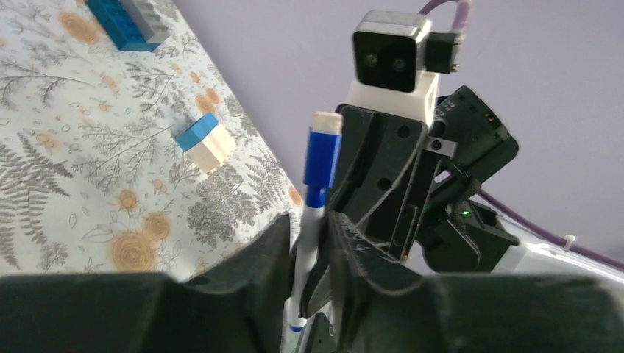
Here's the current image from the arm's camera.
Looking at the spot at pixel column 101, row 181 and the spot at pixel column 182, row 243, the one further back is the spot at pixel column 182, row 243.
The spot at pixel column 100, row 32 lies at a distance from the spot at pixel column 547, row 157 of about 71.8 centimetres.
In this photo, of the spot at pixel column 555, row 79 and the spot at pixel column 100, row 32, the more distant one is the spot at pixel column 555, row 79.
The picture puts the spot at pixel column 446, row 79 at a depth of 54.8 centimetres.
